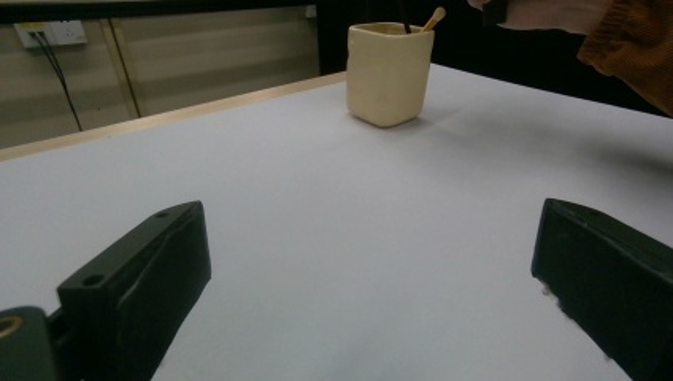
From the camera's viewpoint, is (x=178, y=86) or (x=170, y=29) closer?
(x=170, y=29)

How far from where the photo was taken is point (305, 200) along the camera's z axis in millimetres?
302

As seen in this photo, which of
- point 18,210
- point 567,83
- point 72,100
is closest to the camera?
point 18,210

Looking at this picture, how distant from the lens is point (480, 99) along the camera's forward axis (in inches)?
21.35

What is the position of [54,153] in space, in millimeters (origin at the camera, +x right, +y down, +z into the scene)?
(-298, -40, 360)

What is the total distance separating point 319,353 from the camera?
185mm

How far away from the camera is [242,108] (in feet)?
1.583

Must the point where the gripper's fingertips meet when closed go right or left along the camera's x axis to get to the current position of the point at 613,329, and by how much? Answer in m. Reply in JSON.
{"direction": "right", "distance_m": 0.046}

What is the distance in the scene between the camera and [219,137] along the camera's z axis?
0.404 meters

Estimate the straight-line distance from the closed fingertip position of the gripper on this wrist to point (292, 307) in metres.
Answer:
0.121

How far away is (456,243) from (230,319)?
168 millimetres

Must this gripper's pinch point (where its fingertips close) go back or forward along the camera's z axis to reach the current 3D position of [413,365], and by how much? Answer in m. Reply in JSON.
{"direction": "forward", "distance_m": 0.067}

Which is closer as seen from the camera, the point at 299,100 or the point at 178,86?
the point at 299,100

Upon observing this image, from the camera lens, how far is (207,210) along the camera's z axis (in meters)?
0.287

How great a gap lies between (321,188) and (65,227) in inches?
8.10

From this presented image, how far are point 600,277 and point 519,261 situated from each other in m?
0.195

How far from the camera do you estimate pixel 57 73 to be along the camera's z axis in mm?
1146

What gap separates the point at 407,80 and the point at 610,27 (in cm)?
19.9

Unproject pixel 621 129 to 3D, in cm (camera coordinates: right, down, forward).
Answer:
(37.7, -8.2, 45.4)

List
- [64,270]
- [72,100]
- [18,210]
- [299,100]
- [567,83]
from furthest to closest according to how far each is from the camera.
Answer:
1. [72,100]
2. [567,83]
3. [299,100]
4. [18,210]
5. [64,270]

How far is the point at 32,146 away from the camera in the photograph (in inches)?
16.32

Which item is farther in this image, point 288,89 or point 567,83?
point 567,83

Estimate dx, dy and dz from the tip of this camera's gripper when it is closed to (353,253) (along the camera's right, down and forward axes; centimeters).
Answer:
(0.2, 3.8, 13.6)

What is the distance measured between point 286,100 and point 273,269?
33.5cm

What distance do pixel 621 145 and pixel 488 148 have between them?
0.171 metres

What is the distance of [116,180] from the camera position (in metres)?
0.321

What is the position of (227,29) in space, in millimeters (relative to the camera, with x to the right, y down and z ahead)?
(-481, -711, 1509)
